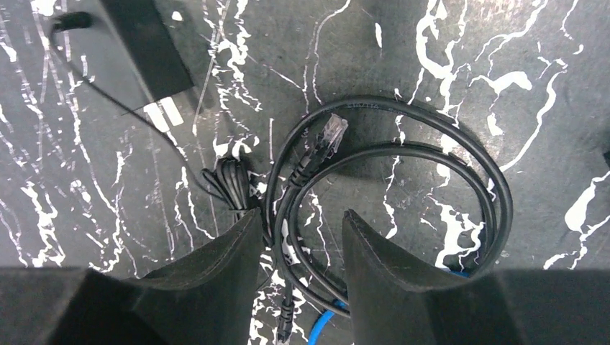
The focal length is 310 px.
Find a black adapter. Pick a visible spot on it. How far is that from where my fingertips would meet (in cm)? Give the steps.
Where the fingertips would meet: pixel (289, 212), depth: about 14.9 cm
Black adapter: pixel (126, 44), depth: about 13.9 cm
Ahead = object depth - fingertip depth = 13.9 - 14.9 = -1.0 cm
Right of the fingertips: about -7.3 cm
Down from the fingertips: about -7.7 cm
Straight-line distance = sqrt(ahead^2 + right^2 + down^2) = sqrt((-1.0)^2 + (-7.3)^2 + (-7.7)^2) = 10.7 cm
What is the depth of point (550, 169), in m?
0.150
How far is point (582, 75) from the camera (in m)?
0.130
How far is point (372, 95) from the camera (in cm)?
15.2
